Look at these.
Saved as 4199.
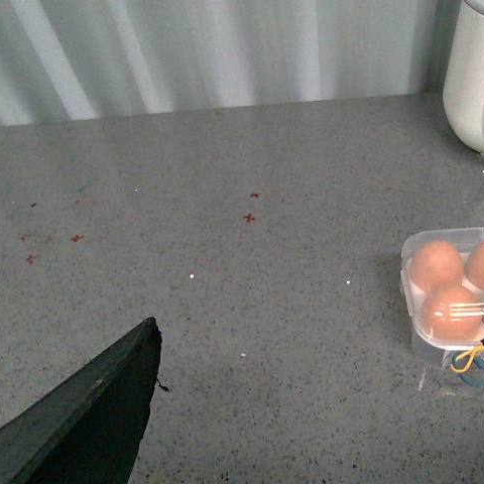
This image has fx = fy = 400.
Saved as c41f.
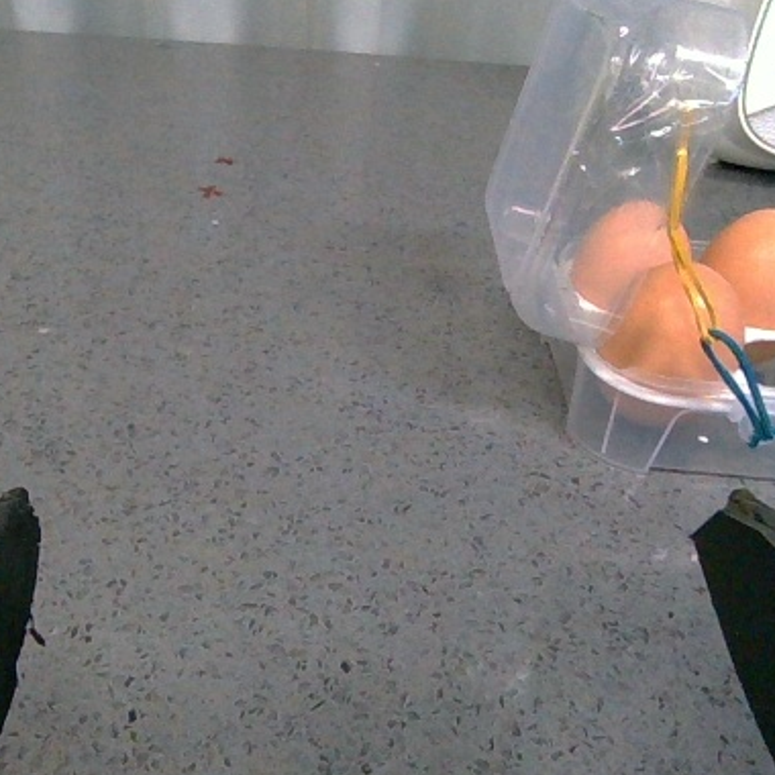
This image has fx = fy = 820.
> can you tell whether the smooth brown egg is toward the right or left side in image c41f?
Right
